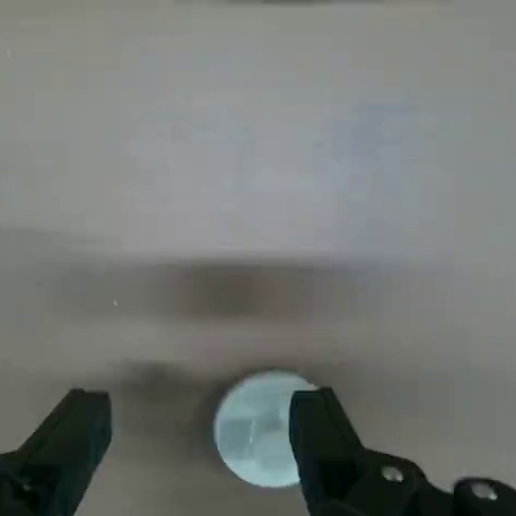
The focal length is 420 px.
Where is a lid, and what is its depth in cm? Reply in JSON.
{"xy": [256, 429], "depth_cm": 22.0}
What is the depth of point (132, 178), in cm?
21.4
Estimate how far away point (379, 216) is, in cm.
21.1
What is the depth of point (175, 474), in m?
0.226
